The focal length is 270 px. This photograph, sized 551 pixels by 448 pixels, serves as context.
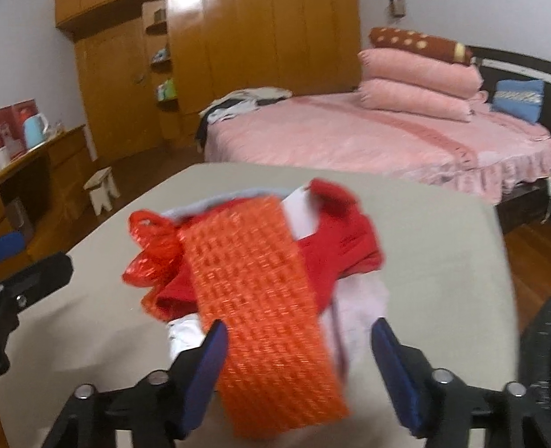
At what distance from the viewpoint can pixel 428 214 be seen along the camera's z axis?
316 mm

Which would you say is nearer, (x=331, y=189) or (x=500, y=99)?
(x=331, y=189)

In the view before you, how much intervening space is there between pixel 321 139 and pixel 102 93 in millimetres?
3462

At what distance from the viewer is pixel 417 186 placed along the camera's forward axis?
387mm

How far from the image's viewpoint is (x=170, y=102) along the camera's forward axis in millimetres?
2893

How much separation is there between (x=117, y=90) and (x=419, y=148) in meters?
3.617

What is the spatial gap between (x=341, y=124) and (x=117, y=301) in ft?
3.172

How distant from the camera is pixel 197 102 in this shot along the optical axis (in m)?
2.842

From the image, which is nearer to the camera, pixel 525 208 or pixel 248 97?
pixel 525 208

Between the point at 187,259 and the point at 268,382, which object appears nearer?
the point at 268,382

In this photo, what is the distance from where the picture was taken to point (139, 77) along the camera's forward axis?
2.845 metres

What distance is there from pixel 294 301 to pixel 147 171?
2.842 meters

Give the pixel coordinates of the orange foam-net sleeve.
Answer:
(264, 314)

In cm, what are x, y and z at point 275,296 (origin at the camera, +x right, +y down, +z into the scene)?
(0.0, 3.9, 14.3)

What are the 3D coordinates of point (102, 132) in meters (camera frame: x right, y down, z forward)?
(-2.350, -1.280, 3.022)

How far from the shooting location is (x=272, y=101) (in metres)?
1.752

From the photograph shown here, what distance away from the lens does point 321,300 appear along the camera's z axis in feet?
0.484

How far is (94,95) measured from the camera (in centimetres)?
273.6
